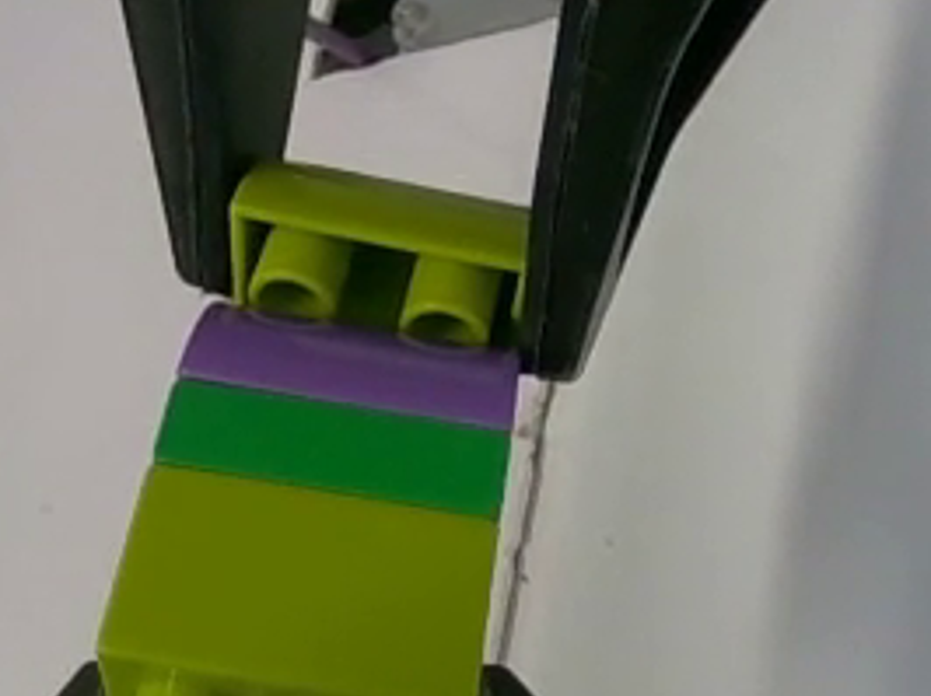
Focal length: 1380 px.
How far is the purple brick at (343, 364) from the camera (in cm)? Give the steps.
Real size ≈ 3.2 cm
Edge pixels: (189, 338), (517, 395)
Apparent size = sqrt((517 - 189)^2 + (395 - 338)^2) = 333 px
Distance = focal length * real size / apparent size = 1380 * 3.2 / 333 = 13.3 cm
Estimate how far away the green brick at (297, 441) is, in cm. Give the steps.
Real size ≈ 3.1 cm
Edge pixels: (164, 419), (506, 476)
Apparent size = sqrt((506 - 164)^2 + (476 - 419)^2) = 347 px
Distance = focal length * real size / apparent size = 1380 * 3.1 / 347 = 12.3 cm
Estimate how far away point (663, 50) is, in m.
0.114
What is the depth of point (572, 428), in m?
0.371
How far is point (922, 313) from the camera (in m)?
0.307
